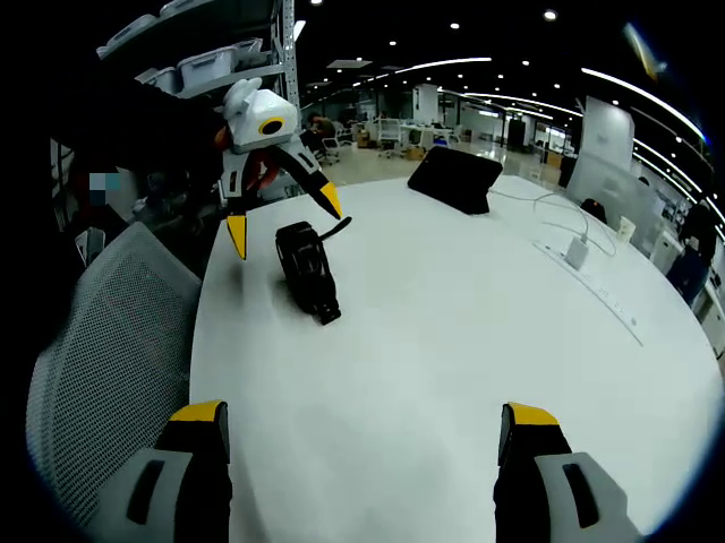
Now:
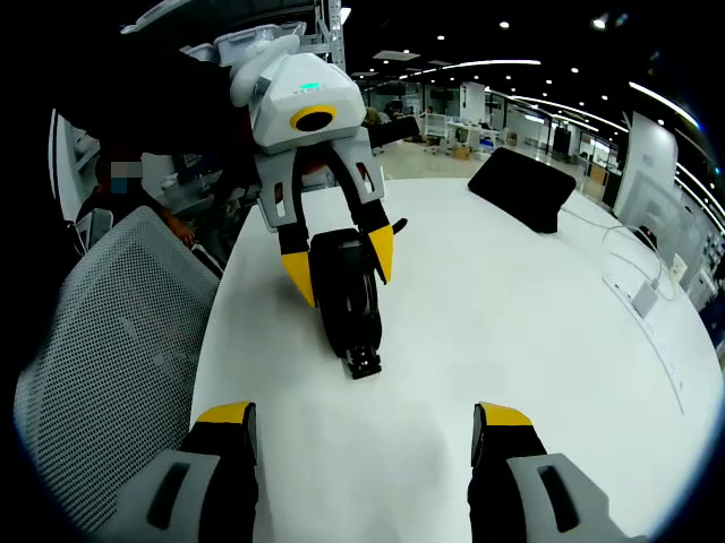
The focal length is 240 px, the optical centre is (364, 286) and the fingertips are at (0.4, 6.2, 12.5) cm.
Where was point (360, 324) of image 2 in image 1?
[319, 284]
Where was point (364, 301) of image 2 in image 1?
[319, 264]
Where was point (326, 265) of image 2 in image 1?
[289, 246]
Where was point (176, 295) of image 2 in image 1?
[169, 296]
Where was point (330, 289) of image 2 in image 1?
[293, 263]
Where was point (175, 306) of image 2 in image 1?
[169, 304]
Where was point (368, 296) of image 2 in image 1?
[322, 261]
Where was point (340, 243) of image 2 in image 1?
[297, 230]
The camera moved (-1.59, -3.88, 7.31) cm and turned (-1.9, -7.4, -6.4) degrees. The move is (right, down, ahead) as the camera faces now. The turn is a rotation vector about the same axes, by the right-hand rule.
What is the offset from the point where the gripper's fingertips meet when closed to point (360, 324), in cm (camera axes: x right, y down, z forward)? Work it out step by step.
Match in image 1: (319, 284)
Lens distortion: small
Corrected for the turn = (319, 284) rotated by (1.9, 7.4, 6.4) degrees = (351, 273)
Parallax in y = 273 - 324 = -51 px
Pixels from centre = 273 - 286 = -13 px
Depth = (focal length * move down - pixels from centre * move ahead) / parallax = (240 * (-3.88) - (-13) * 7.31) / (-51) = (-931.2 - (-95.03)) / (-51) = -836.17 / (-51) = 16.4 cm
Right of the camera = (x - centre x) * depth / focal length = (360 - 364) * 16.4 / 240 = -0.3 cm
Down from the camera = (y - centre y) * depth / focal length = (324 - 286) * 16.4 / 240 = 2.6 cm
Offset = (right, down, depth) - fingertips = (-0.3, 2.6, 16.4) - (0.4, 6.2, 12.5) = (-0.7, -3.6, 3.9) cm
Between the fingers? no
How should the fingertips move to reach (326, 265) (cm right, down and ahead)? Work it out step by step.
Match in image 1: (289, 246)
Lens distortion: too large to triangulate
Depth ~ 16.2 cm
Right of the camera = (x - centre x) * depth / focal length = (326 - 364) * 16.2 / 240 = -2.6 cm
Down from the camera = (y - centre y) * depth / focal length = (265 - 286) * 16.2 / 240 = -1.4 cm
Offset = (right, down, depth) - fingertips = (-2.6, -1.4, 16.2) - (0.4, 6.2, 12.5) = (-3.0, -7.6, 3.7) cm
Between the fingers? no
